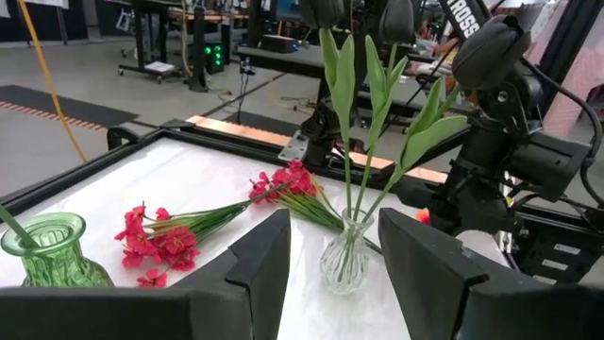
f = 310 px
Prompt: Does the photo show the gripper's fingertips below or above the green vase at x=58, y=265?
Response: Above

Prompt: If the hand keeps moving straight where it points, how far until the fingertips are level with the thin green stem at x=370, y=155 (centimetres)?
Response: 23.3 cm

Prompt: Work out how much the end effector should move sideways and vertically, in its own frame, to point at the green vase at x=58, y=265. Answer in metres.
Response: 0.200 m to the left, 0.091 m down

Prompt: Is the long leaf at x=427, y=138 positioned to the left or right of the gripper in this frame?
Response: Right

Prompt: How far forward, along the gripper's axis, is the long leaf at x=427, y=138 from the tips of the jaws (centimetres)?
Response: 14.2 cm

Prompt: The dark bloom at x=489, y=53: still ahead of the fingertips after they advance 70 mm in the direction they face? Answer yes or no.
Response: Yes

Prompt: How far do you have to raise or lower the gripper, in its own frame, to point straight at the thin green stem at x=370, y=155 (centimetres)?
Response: 4.3 cm down

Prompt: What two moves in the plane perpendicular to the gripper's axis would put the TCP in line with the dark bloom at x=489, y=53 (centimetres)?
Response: 10.5 cm to the right, 6.1 cm up

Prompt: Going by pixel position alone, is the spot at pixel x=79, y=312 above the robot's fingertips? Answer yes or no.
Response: No

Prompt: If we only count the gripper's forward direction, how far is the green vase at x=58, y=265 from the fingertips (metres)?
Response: 0.097 m

